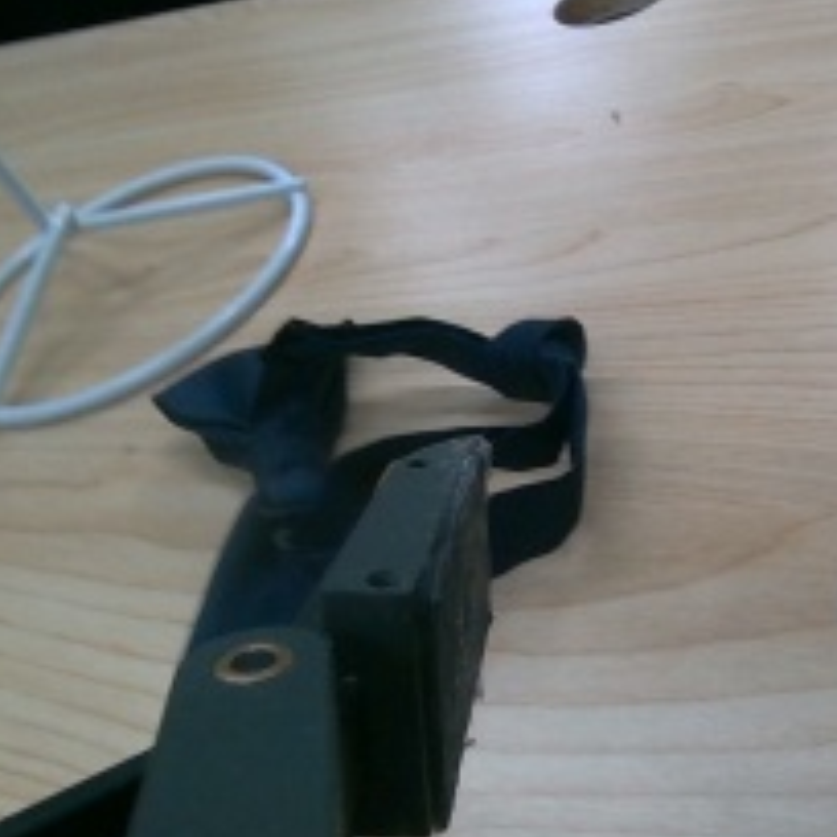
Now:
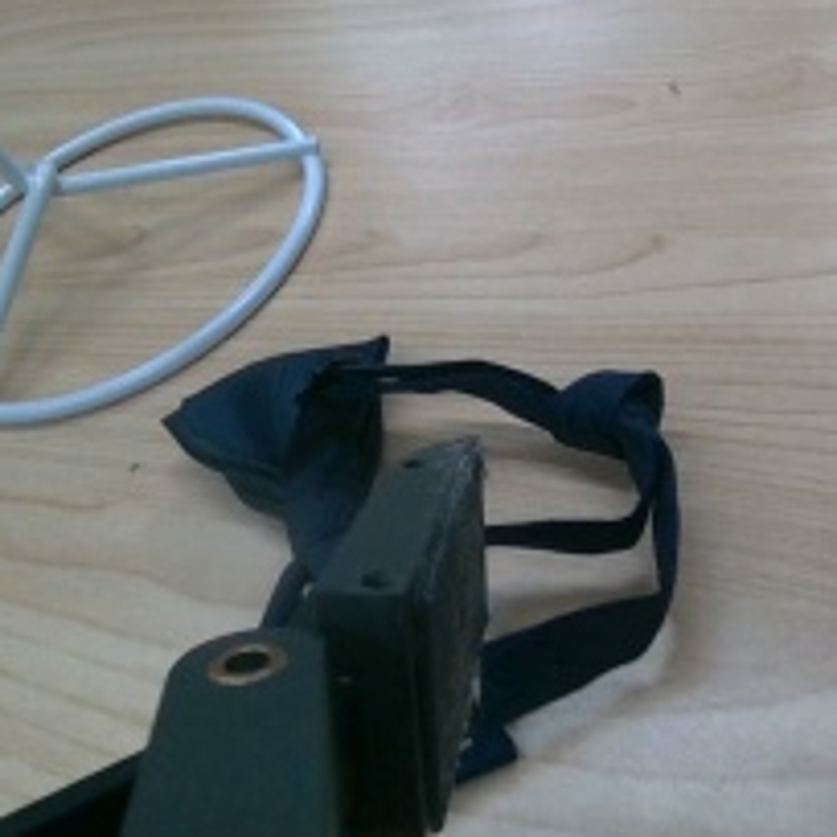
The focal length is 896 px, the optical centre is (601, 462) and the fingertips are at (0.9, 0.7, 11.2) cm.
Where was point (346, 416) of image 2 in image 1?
[309, 375]
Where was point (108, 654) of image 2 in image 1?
[95, 598]
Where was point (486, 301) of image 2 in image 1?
[441, 293]
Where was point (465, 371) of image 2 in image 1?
[407, 327]
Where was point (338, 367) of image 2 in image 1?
[298, 325]
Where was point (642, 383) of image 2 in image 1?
[560, 327]
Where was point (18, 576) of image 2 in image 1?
[22, 544]
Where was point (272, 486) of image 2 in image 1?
[240, 436]
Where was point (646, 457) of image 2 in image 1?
[560, 379]
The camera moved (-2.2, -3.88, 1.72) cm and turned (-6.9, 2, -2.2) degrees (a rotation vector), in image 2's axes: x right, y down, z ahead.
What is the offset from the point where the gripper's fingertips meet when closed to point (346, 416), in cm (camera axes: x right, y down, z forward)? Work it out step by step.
In image 1: (309, 375)
Lens distortion: small
Without the rotation = (309, 375) rotated by (6.9, -2, 2.2) degrees = (273, 250)
Shift in y = 250 - 416 = -166 px
Pixels from centre = 250 - 462 = -212 px
Depth = (focal length · move down - pixels from centre · move ahead) / shift = (896 · (-3.88) - (-212) · 1.72) / (-166) = (-3476.48 - (-364.64)) / (-166) = -3111.84 / (-166) = 18.7 cm
Right of the camera = (x - centre x) · depth / focal length = (346 - 601) · 18.7 / 896 = -5.3 cm
Down from the camera = (y - centre y) · depth / focal length = (416 - 462) · 18.7 / 896 = -1.0 cm
From the fingertips = (right, down, depth) - fingertips = (-5.3, -1.0, 18.7) - (0.9, 0.7, 11.2) = (-6.2, -1.7, 7.5) cm
Between the fingers? no
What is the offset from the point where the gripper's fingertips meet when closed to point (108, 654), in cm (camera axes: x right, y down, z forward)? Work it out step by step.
In image 1: (95, 598)
Lens distortion: small
Without the rotation = (95, 598) rotated by (6.9, -2, 2.2) degrees = (55, 471)
Shift in y = 471 - 654 = -183 px
Pixels from centre = 471 - 462 = 9 px
Depth = (focal length · move down - pixels from centre · move ahead) / shift = (896 · (-3.88) - 9 · 1.72) / (-183) = (-3476.48 - 15.48) / (-183) = -3491.96 / (-183) = 19.1 cm
Right of the camera = (x - centre x) · depth / focal length = (108 - 601) · 19.1 / 896 = -10.5 cm
Down from the camera = (y - centre y) · depth / focal length = (654 - 462) · 19.1 / 896 = 4.1 cm
From the fingertips = (right, down, depth) - fingertips = (-10.5, 4.1, 19.1) - (0.9, 0.7, 11.2) = (-11.4, 3.4, 7.9) cm
Between the fingers? no
